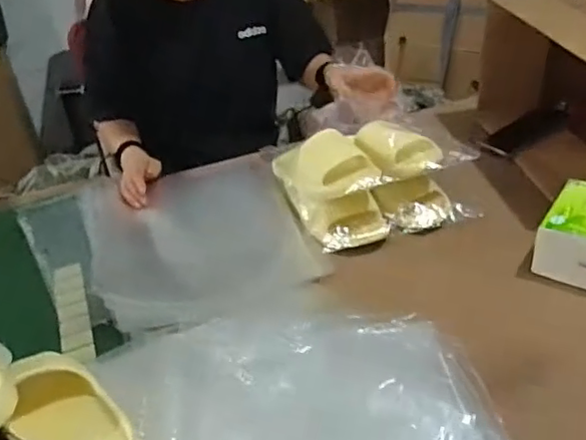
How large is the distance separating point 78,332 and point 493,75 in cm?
80.7

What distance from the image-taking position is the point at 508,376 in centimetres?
64.7

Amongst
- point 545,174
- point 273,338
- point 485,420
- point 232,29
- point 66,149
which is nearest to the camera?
point 485,420

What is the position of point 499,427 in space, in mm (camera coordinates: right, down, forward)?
(199, 200, 561)

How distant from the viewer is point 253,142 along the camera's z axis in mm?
1241

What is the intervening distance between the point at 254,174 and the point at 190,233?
184 millimetres

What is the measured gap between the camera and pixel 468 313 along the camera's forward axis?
0.724 m

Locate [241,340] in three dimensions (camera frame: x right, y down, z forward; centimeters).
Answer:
(-5.5, 13.1, 64.9)

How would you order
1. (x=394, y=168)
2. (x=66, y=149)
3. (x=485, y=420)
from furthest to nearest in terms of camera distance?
(x=66, y=149)
(x=394, y=168)
(x=485, y=420)

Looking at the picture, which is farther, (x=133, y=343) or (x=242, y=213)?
(x=242, y=213)

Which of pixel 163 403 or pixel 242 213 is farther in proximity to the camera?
pixel 242 213

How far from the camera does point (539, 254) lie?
29.09 inches

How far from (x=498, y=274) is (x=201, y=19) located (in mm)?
691

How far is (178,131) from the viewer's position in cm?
112.3

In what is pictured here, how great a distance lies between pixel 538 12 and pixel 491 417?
2.083 feet

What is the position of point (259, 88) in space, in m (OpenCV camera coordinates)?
(-0.067, -0.267, 1.216)

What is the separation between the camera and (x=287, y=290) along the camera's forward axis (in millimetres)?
792

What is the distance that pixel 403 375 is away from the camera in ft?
1.987

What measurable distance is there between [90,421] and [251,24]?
2.643 ft

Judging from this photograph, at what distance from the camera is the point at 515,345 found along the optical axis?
2.220 ft

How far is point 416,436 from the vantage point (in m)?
0.553

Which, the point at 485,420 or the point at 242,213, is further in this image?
the point at 242,213

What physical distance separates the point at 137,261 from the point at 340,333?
33.4cm
